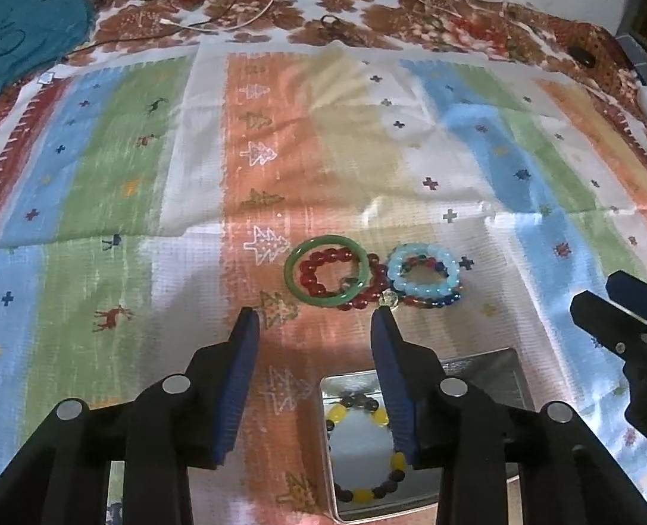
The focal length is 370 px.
**Question:** Give me the range from the camera to point [576, 75]. Answer in centimeters.
**Answer:** 69.7 cm

**Question:** For point [286, 15] and point [561, 201], how much farther from the camera is the first in centimeters?
**Answer:** 22.2 cm

**Question:** Based on this photo, what's the distance between point [454, 160] and point [576, 75] in centimeters?
**Answer:** 67.0 cm

**Question:** Along the viewing direction, how far away is point [540, 25] in centimeters?
**Answer:** 76.2 cm

